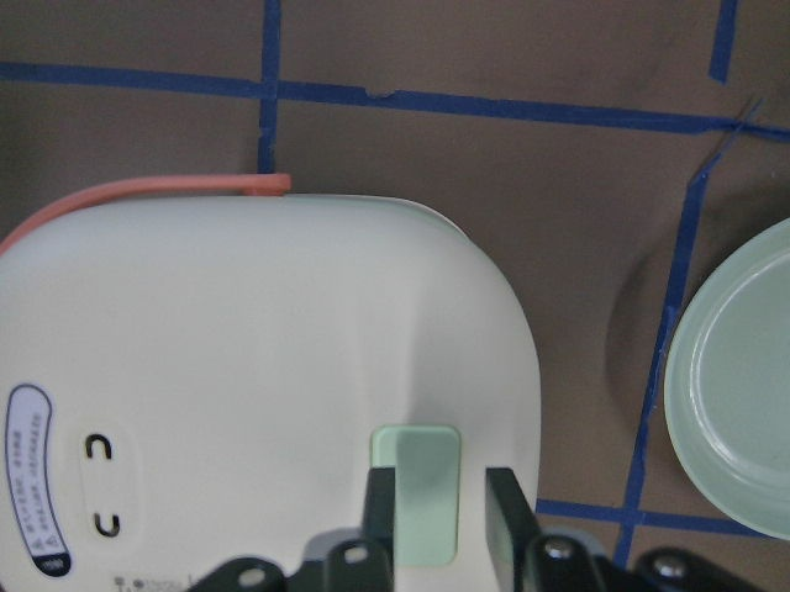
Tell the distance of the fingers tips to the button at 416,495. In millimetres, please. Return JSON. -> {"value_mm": 8}
